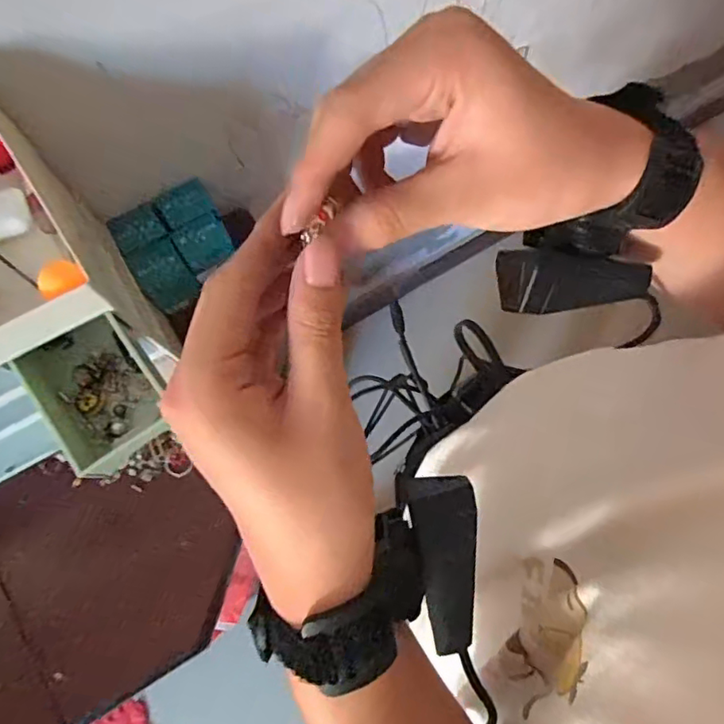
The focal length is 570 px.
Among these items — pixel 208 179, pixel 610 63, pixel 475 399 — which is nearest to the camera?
pixel 475 399

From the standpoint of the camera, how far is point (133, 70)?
68.3 centimetres

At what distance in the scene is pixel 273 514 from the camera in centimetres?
19.8

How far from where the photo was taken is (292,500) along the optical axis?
0.195 m

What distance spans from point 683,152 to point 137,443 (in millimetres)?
476

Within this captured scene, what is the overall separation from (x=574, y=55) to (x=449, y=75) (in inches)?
34.70

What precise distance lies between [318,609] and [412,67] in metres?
0.184

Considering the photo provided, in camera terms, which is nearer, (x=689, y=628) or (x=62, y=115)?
(x=689, y=628)

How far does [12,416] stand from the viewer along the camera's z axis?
1.968 feet

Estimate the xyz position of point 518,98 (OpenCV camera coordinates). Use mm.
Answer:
(53, -89, 192)

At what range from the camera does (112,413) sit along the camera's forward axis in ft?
1.796

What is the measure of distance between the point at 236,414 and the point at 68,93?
0.639 meters

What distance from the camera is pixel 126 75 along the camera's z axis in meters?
0.681

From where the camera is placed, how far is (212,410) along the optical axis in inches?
7.38

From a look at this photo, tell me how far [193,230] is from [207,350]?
1.867 feet

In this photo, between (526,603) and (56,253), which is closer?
(526,603)

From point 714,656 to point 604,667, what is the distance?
43 millimetres

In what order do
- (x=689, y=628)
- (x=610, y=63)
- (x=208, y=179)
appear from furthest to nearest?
1. (x=610, y=63)
2. (x=208, y=179)
3. (x=689, y=628)

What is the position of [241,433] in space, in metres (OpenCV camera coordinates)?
(-0.039, 0.024, 0.190)

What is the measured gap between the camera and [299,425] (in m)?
0.196

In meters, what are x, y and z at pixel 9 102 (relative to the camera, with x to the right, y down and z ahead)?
(-0.383, -0.282, 0.657)

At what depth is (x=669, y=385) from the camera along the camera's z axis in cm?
25.8

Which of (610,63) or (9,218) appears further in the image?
(610,63)
